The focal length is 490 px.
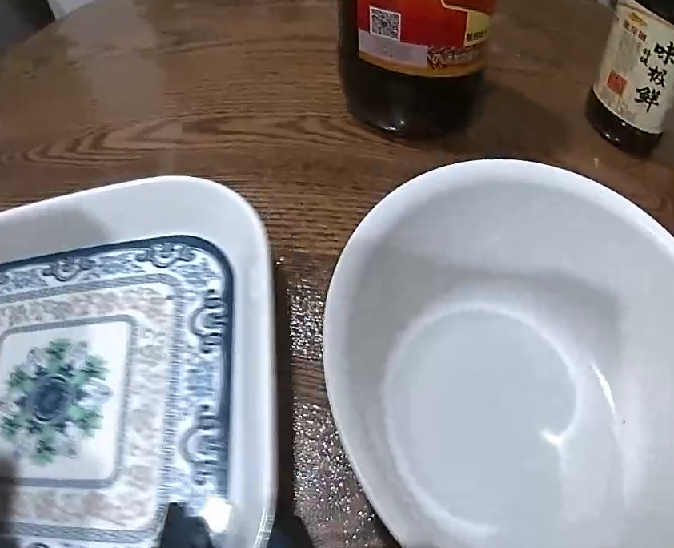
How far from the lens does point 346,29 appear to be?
0.181 metres

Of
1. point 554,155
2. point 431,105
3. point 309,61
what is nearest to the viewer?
point 431,105

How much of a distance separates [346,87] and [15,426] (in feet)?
0.615

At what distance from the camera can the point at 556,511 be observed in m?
0.117

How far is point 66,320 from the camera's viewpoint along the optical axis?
0.150 metres

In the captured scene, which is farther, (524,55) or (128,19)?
(128,19)

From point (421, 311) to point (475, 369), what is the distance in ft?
0.077

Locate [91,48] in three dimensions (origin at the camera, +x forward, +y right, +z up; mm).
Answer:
(282, -151, 163)

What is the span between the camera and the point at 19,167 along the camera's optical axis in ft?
0.683

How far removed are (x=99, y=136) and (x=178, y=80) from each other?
2.17 inches

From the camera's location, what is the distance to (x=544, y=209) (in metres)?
0.131

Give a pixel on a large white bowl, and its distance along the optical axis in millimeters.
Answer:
(533,393), 136 millimeters

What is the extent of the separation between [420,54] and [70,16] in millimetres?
321

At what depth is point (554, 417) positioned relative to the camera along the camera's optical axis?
0.133 metres

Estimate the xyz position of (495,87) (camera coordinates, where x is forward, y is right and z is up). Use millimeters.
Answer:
(242, 87, 101)

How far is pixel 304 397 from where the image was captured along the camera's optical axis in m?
0.139

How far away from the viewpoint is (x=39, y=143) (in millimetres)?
219

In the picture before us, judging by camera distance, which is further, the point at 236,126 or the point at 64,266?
the point at 236,126
